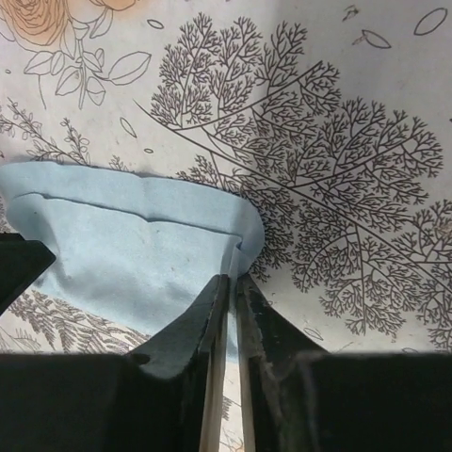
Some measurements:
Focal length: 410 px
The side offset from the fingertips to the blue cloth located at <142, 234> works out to 3.6cm left.
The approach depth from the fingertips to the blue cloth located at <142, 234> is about 2.2cm.
